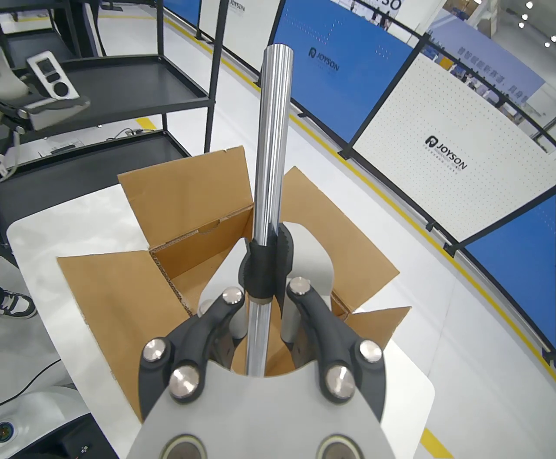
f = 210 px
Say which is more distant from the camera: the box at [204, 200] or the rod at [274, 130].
box
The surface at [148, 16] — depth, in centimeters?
257
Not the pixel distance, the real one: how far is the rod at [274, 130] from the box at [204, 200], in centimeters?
30
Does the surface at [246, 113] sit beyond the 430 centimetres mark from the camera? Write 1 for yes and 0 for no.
0
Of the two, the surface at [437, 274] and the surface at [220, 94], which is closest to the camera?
surface at [437, 274]
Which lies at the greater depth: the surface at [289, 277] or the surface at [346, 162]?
surface at [346, 162]
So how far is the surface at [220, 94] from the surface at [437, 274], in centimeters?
260
